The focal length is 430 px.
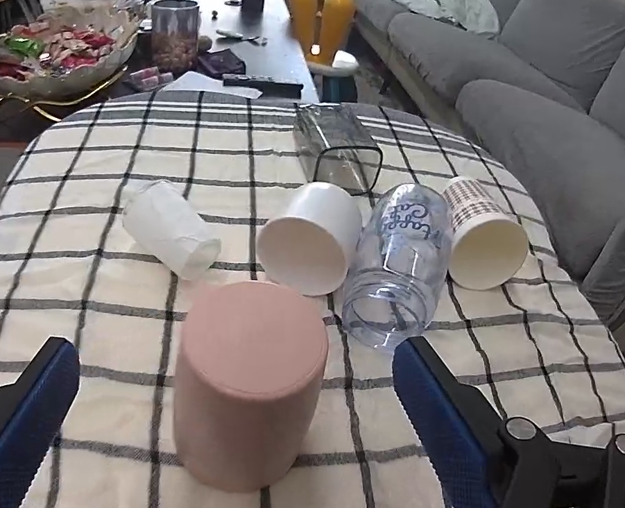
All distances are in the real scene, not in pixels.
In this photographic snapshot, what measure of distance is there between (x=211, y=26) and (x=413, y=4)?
110.8cm

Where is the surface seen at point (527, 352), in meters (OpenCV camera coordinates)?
(0.182, 0.083, 0.318)

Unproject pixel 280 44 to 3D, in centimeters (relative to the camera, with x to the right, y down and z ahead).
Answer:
(-6.8, -54.4, 101.6)

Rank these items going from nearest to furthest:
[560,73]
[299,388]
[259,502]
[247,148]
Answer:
[299,388] < [259,502] < [247,148] < [560,73]

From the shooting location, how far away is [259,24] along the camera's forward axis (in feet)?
3.73

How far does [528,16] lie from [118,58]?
1792mm

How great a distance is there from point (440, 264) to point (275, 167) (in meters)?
0.21

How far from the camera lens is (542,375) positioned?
0.30 m

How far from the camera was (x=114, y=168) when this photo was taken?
1.243 feet

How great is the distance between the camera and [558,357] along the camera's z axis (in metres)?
0.32

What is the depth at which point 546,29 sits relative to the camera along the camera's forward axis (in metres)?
1.44

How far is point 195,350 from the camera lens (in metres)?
0.15

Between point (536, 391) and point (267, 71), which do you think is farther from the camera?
point (267, 71)

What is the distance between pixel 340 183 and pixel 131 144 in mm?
224

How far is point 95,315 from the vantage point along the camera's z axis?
0.866ft

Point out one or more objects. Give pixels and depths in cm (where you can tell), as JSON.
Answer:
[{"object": "glass jug", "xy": [334, 150]}, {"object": "pink cup", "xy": [249, 383], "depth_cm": 14.7}]

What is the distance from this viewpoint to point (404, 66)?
1.59 meters

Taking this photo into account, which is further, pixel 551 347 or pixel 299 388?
pixel 551 347
